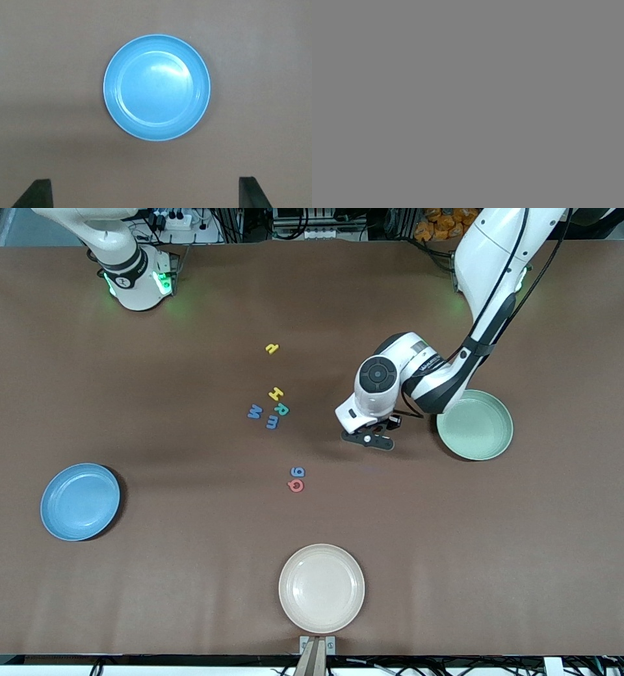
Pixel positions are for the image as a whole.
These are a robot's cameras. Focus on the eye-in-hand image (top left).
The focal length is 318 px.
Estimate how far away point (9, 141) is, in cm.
60.1
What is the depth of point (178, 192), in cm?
60.2
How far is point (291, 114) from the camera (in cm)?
60.9
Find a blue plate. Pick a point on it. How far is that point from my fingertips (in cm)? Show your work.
Where the fingertips would meet: at (146, 181), depth ≈ 16.4 cm
Blue plate: at (156, 88), depth ≈ 60.4 cm
Ahead = object depth - fingertip depth = 60.4 - 16.4 = 44.0 cm
Right of the fingertips ≈ -0.9 cm
Down from the fingertips ≈ -1.9 cm
Straight-line distance = √(ahead² + right² + down²) = √(44.0² + (-0.9)² + (-1.9)²) = 44.1 cm
